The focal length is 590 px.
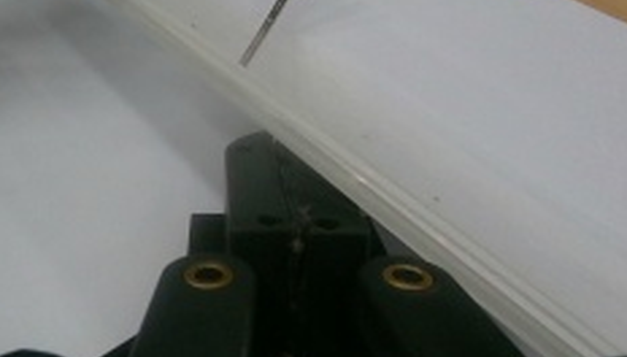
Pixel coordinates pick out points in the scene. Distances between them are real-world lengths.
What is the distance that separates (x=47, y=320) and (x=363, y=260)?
20.1cm

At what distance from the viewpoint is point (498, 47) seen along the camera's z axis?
37.3 centimetres

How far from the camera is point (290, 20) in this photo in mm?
380

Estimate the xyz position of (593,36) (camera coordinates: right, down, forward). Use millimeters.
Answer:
(166, -87, 384)

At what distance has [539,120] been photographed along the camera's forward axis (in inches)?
13.14

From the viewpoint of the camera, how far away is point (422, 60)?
360 millimetres

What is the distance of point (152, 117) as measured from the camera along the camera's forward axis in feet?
1.03

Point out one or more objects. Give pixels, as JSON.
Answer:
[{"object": "clear plate", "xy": [455, 239]}]

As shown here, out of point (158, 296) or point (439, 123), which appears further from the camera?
point (439, 123)

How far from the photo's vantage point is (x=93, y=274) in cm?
25.2

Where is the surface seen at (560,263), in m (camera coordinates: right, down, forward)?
(0.105, 0.036, 0.277)

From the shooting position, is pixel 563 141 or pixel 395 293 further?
pixel 563 141

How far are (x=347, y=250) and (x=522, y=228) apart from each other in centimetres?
22.4

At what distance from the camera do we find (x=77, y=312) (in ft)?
0.79

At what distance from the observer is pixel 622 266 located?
27.8 cm

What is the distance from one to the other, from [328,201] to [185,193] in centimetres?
20.4

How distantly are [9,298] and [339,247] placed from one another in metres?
0.21

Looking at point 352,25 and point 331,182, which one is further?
point 352,25
